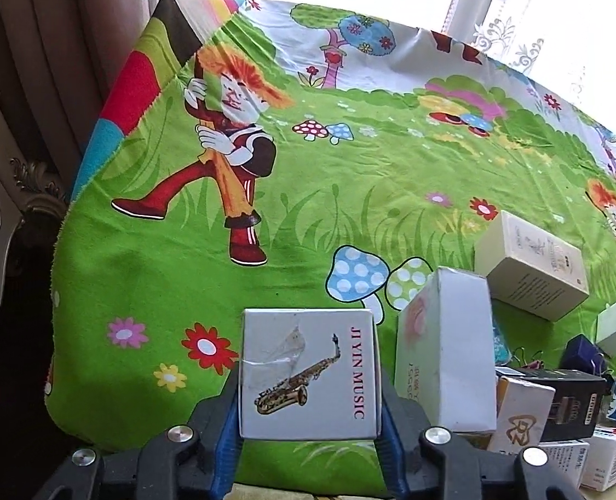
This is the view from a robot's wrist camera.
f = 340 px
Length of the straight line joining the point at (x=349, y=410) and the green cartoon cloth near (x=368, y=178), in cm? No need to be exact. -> 25
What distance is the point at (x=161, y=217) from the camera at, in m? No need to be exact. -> 0.22
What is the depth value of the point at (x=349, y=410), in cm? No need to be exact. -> 9
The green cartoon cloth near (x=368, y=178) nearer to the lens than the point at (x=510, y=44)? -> Yes.
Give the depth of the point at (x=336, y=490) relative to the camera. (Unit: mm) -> 158
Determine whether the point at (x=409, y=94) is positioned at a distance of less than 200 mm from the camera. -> No.
